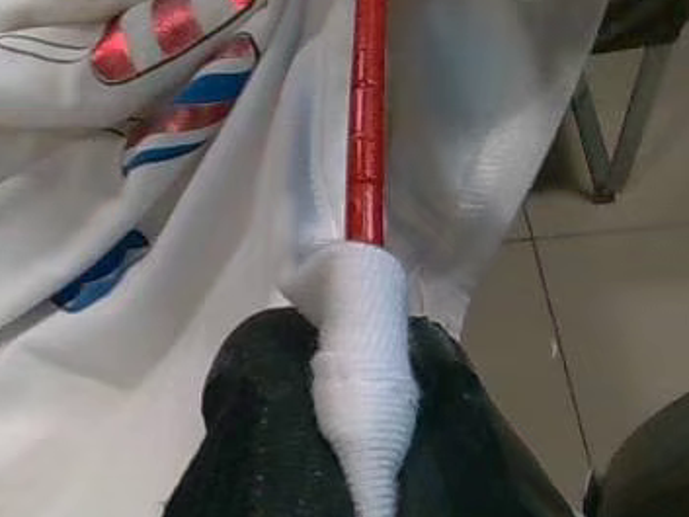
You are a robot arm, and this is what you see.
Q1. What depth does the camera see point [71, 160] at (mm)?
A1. Point [71, 160] sits about 209 mm away.

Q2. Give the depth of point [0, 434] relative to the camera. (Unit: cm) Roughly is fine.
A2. Depth: 19 cm.

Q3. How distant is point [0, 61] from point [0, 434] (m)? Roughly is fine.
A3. 0.09 m

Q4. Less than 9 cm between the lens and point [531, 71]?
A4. no

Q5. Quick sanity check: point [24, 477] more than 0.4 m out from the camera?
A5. no

